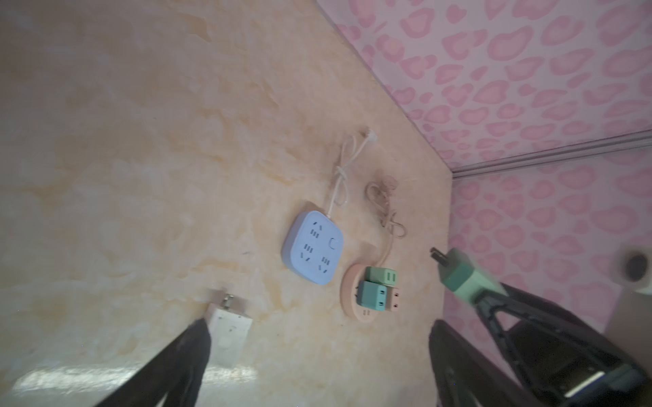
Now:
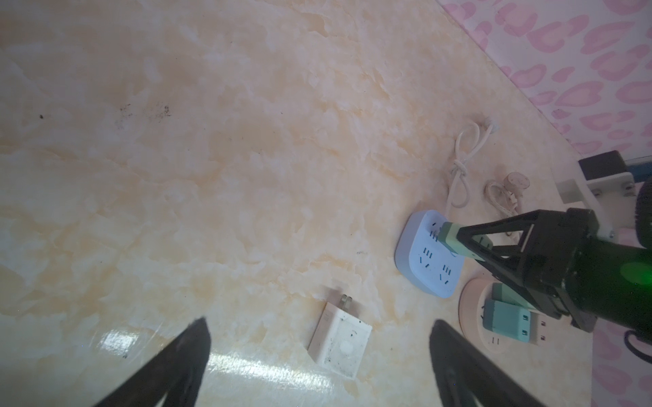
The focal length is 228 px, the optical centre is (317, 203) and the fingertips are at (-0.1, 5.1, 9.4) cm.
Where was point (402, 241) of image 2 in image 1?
[288, 240]
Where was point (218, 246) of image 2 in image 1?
[72, 262]
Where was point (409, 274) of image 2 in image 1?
[292, 268]
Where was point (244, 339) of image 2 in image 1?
[110, 354]
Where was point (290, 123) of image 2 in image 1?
[166, 129]
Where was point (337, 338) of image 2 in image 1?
[215, 335]
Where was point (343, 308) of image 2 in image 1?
[223, 307]
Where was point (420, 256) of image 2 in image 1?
[301, 251]
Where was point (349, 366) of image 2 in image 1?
[227, 358]
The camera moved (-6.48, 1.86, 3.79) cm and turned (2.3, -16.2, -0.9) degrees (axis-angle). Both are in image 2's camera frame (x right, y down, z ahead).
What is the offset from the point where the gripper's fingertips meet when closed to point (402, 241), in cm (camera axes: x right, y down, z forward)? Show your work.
Match in image 1: (288, 240)
Lens distortion: small
Without the rotation = (288, 240) rotated by (-2.3, 16.2, 0.9) degrees = (352, 250)
Parallax in x = 352 − 402 = -50 px
Pixels from centre = 352 − 317 = 35 px
Depth = (focal length × move right − pixels from centre × move ahead) / parallax = (228 × (-6.48) − 35 × 3.79) / (-50) = (-1477.44 − 132.65) / (-50) = -1610.09 / (-50) = 32.2 cm
Right of the camera ≈ 12.1 cm
Down from the camera ≈ 5.1 cm
Offset = (right, down, depth) − fingertips = (12.1, 5.1, 32.2) − (-0.1, 5.1, 9.4) = (12.2, 0.0, 22.8) cm
If I closed now, would that point be between the fingertips? no
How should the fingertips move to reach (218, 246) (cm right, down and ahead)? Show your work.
Match in image 1: (72, 262)
Lens distortion: small
Without the rotation = (72, 262) rotated by (-2.3, 16.2, 0.9) degrees = (179, 256)
Parallax in x = 179 − 218 = -39 px
Pixels from centre = 179 − 317 = -138 px
Depth = (focal length × move right − pixels from centre × move ahead) / parallax = (228 × (-6.48) − (-138) × 3.79) / (-39) = (-1477.44 − (-523.02)) / (-39) = -954.42 / (-39) = 24.5 cm
Right of the camera ≈ -10.6 cm
Down from the camera ≈ 4.3 cm
Offset = (right, down, depth) − fingertips = (-10.6, 4.3, 24.5) − (-0.1, 5.1, 9.4) = (-10.5, -0.8, 15.1) cm
If I closed now, would that point be between the fingertips? no
